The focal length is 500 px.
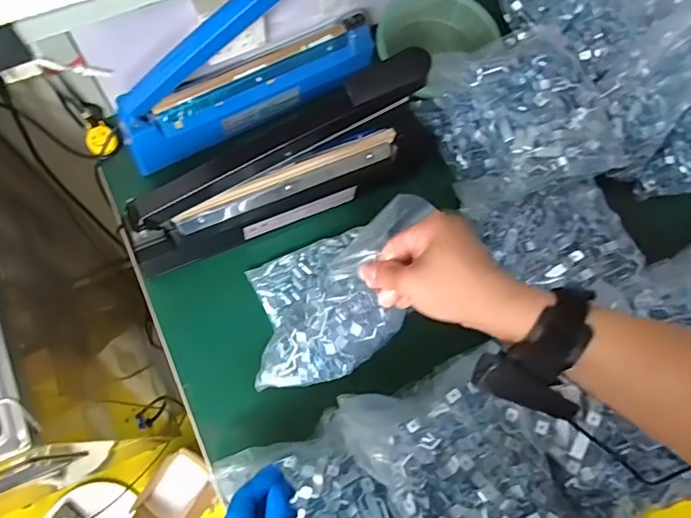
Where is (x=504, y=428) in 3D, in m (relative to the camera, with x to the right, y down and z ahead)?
(0.151, 0.163, 0.490)

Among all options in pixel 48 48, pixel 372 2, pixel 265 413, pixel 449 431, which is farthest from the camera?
pixel 372 2

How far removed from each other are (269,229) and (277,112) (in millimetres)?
198

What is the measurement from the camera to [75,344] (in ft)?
3.83

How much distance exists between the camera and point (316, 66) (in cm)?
75.0

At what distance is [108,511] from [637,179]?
1.38 meters

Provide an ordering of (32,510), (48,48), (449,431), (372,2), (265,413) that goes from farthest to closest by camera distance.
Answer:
(32,510) > (372,2) > (265,413) > (48,48) > (449,431)

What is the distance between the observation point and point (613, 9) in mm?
796

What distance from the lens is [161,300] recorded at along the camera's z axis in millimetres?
694

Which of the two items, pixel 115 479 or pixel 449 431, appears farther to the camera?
pixel 115 479

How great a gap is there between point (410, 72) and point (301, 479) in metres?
0.46

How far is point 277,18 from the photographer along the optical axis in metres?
0.72

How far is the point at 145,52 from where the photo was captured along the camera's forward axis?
683mm

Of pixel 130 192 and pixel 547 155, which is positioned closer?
pixel 547 155

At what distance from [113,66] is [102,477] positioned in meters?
1.07

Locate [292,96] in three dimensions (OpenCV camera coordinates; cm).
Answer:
(-8.2, -24.8, 76.1)

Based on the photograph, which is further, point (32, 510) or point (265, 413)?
point (32, 510)

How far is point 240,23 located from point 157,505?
1158mm

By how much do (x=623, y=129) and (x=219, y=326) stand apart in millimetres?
644

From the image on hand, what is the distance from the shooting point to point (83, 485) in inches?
49.51

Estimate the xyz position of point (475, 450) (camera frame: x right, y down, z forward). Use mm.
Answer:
(116, 174, 463)

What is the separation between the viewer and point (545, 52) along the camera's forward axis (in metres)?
0.64

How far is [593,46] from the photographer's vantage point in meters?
0.79
